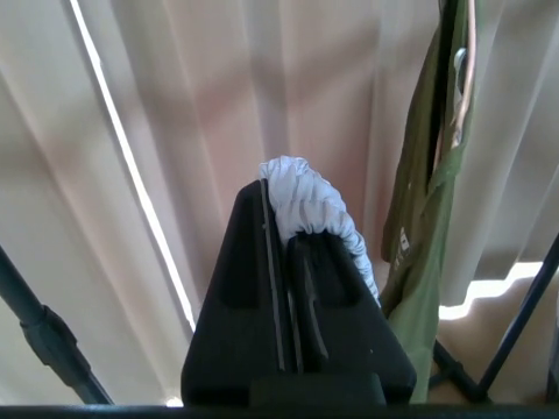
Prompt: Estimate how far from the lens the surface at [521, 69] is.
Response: It's roughly 72.5 cm from the lens.

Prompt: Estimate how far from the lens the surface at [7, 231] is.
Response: It's roughly 50.2 cm from the lens.

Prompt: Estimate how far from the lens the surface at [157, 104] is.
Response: It's roughly 48.5 cm from the lens.

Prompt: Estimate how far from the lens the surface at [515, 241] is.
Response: It's roughly 111.9 cm from the lens.

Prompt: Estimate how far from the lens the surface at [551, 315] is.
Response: It's roughly 112.1 cm from the lens.

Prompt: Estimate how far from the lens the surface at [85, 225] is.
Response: It's roughly 60.2 cm from the lens.

